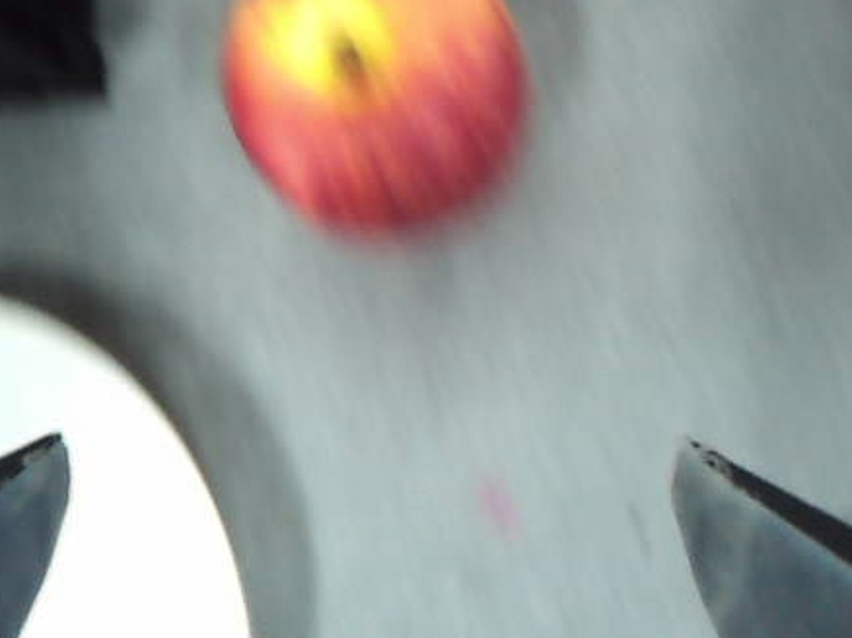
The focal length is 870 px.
### The apple at (376, 65) — how far ahead of the fingertips along the approach axis? Roughly is fine.
8 cm

### Tell me the horizontal and vertical moves to align the end effector with the apple at (376, 65). Roughly is fine.
0 cm to the left, 5 cm up

